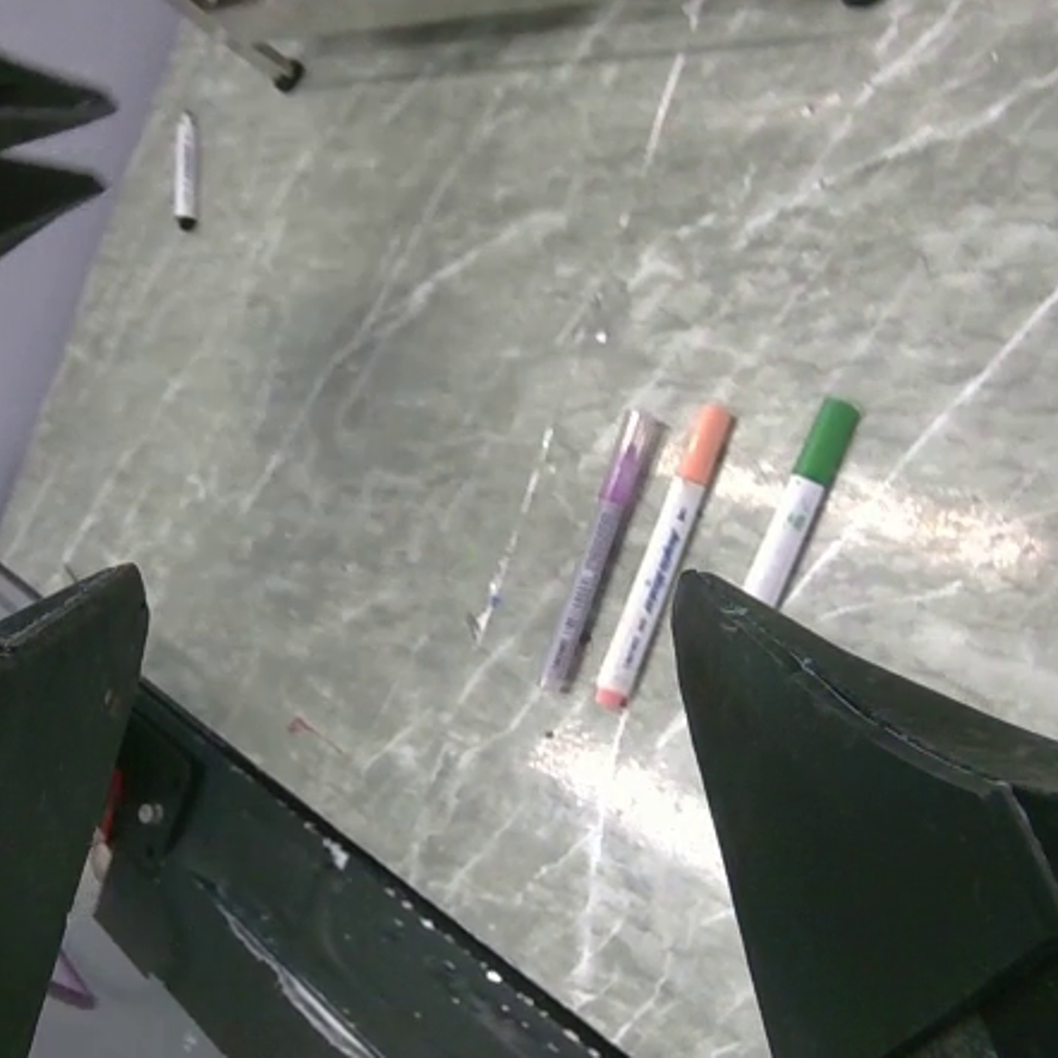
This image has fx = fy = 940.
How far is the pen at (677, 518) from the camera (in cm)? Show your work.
Physical size ~ 12.2 cm
Edge pixels: (608, 704), (719, 406)
Apparent size = sqrt((719 - 608)**2 + (704 - 406)**2) = 318 px
Distance from the camera = focal length * physical size / apparent size = 940 * 12.2 / 318 = 36.1 cm
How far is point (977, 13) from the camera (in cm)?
33.9
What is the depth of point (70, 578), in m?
0.668
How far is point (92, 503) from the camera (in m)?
0.673
